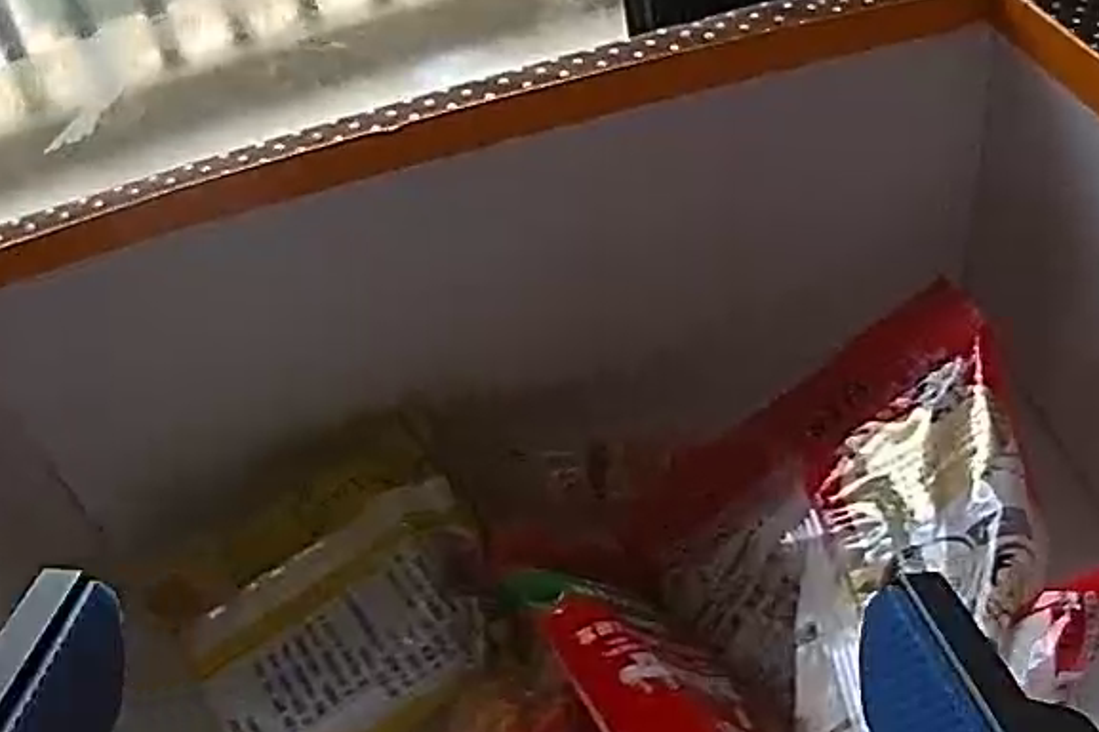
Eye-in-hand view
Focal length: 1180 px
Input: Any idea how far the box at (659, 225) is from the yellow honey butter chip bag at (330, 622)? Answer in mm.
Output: 129
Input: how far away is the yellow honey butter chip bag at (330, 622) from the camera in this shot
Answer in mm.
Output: 269
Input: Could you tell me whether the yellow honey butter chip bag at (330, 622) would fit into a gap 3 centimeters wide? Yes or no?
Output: no
